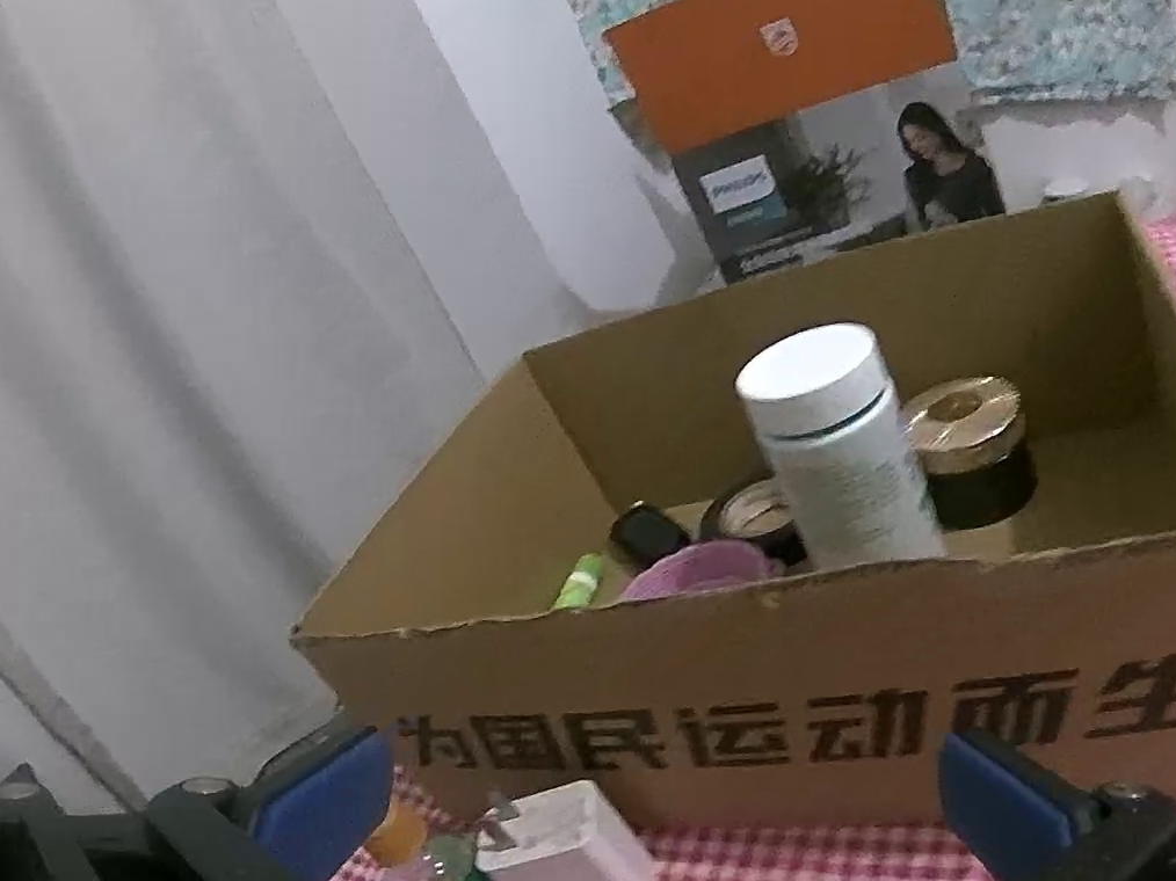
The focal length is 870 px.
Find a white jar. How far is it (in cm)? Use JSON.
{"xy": [820, 397], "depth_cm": 29.0}
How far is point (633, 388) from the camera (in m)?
0.455
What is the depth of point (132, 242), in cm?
108.2
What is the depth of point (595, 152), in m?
1.769
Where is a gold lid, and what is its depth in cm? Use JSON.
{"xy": [968, 422], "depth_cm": 35.3}
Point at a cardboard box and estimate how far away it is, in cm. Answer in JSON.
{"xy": [1116, 647], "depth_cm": 19.0}
